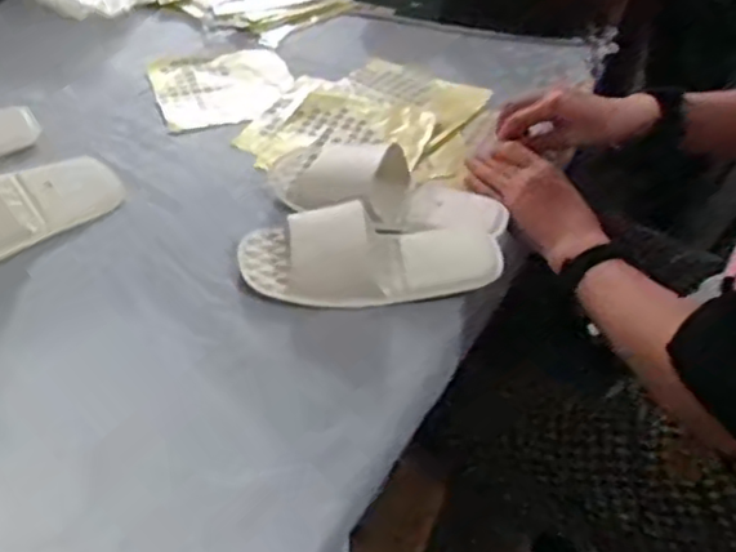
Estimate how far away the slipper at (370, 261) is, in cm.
76.3
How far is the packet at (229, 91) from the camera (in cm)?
101.2
